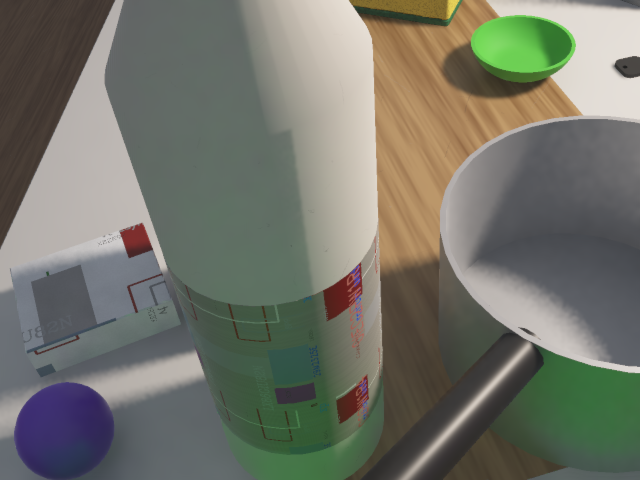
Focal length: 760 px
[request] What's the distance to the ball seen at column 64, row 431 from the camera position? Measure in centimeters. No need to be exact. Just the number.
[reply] 37
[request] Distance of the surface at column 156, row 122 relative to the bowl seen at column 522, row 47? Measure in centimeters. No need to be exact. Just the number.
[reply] 48
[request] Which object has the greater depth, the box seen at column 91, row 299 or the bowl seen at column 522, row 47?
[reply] bowl
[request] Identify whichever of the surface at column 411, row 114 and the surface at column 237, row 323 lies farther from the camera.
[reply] surface at column 411, row 114
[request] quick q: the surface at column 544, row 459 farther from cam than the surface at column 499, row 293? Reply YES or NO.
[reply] NO
